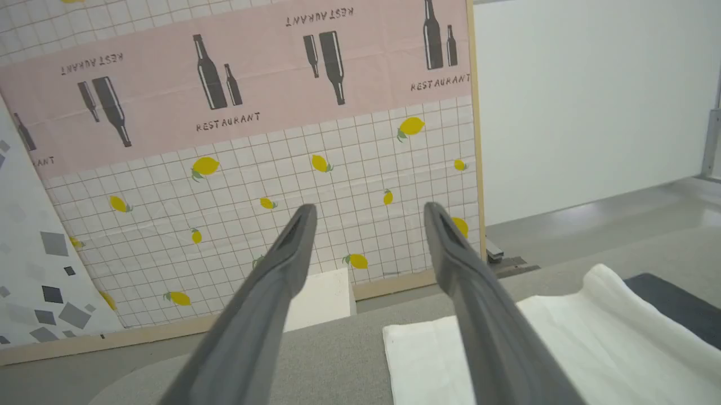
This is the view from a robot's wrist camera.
Q1. Give the depth of the spot at pixel [214, 137] relative to the camera. Measure in inches.
A1. 30.0

Q2. depth from camera for the spot at pixel [151, 31]
Measure in inches.
A2. 26.3

Q3. Next: the spot at pixel [121, 315] or the spot at pixel [583, 161], which is closer to the camera?
A3. spot at pixel [121, 315]

Q4. How far into the scene is the spot at pixel [476, 336], counting from the camera? Measure in inches.
A4. 2.6

Q5. From where this photo was taken, how far away is the spot at pixel [241, 121]? Measure in inches.
A5. 29.8

